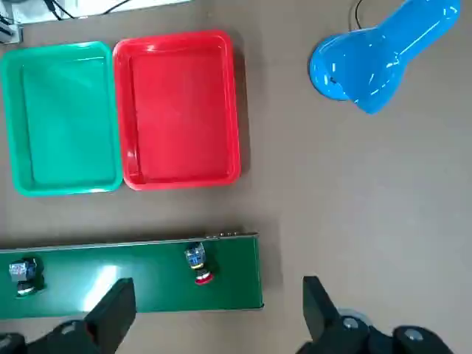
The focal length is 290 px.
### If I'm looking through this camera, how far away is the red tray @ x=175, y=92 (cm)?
64.4 cm from the camera.

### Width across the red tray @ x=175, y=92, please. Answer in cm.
The red tray @ x=175, y=92: about 25.9 cm.

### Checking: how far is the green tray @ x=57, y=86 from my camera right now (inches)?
Roughly 26.0 in from the viewpoint.

